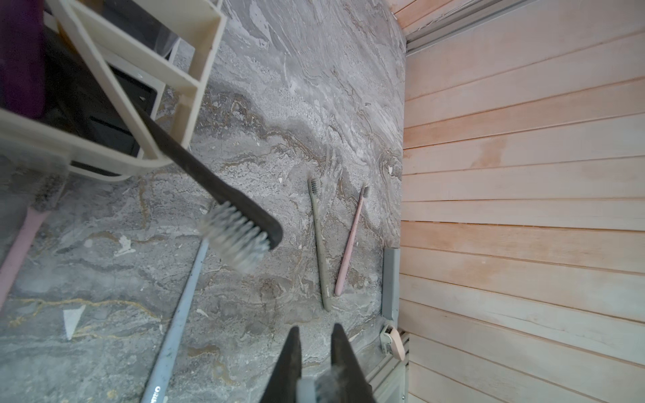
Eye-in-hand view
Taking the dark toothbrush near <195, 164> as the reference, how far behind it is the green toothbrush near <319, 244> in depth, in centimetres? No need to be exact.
24 centimeters
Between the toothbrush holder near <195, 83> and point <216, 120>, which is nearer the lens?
the toothbrush holder near <195, 83>
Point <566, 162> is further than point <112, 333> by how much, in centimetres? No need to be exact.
26 centimeters
